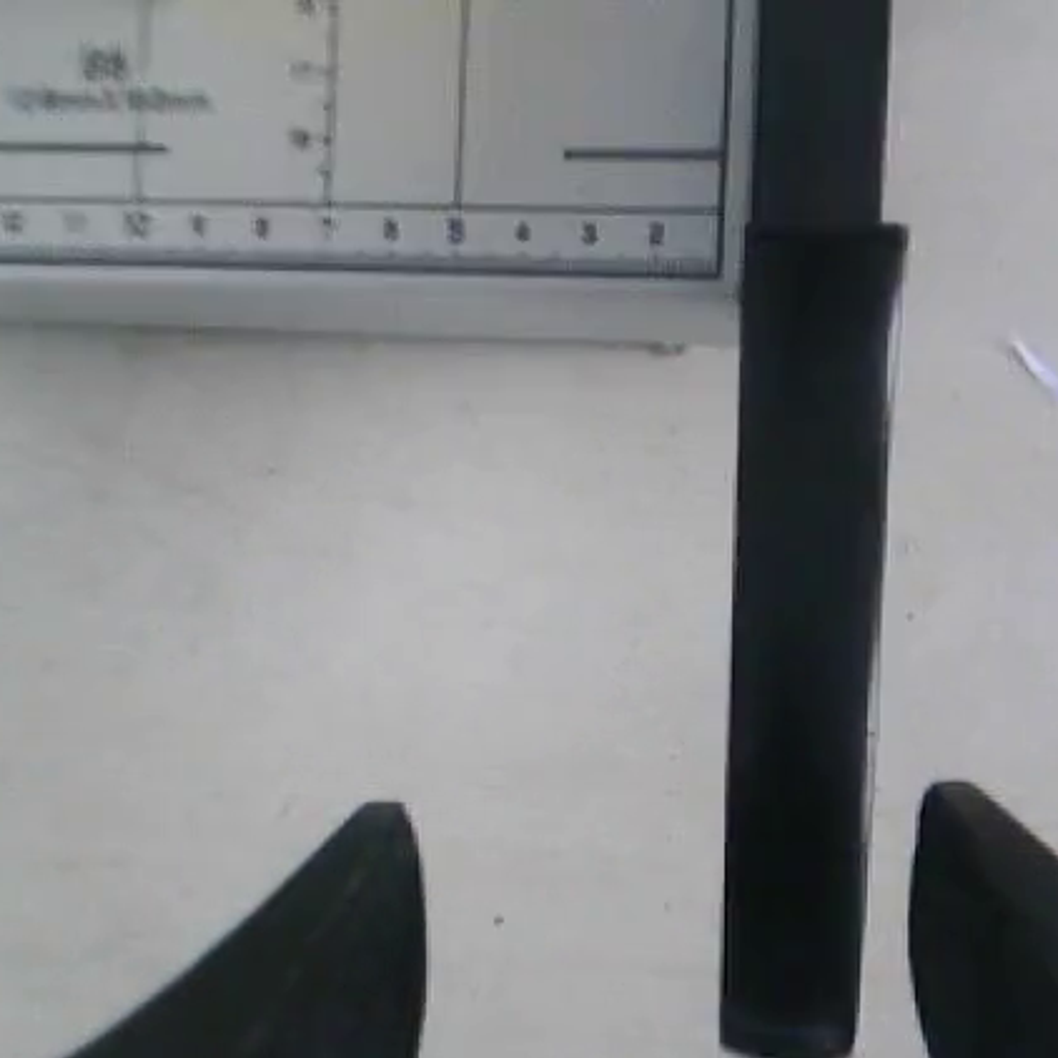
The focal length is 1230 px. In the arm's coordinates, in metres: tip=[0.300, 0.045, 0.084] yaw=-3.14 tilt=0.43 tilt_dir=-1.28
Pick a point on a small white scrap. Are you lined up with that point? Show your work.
Small white scrap: at (1056, 387)
Going straight down, the gripper lands at: (715, 756)
Offset right in the picture ~ 0.058 m
Offset up in the picture ~ 0.066 m
Picture right, in the arm's axes = (cos(yaw), sin(yaw)) = (cos(-3.14), sin(-3.14)) = (-1.000, -0.002)
Picture up, in the arm's axes = (-sin(yaw), cos(yaw)) = (0.002, -1.000)
Move = offset right * picture right + offset up * picture up = 0.058 * (-1.000, -0.002) + 0.066 * (0.002, -1.000) = (-0.058, -0.066) m
Target = tip + move = (0.300, 0.045) + (-0.058, -0.066) = (0.242, -0.021) m
Length of the move = sqrt((-0.058)**2 + (-0.066)**2) = 0.088 m
Lined up (within 0.02 m)? 0.088 >= 0.02, so no
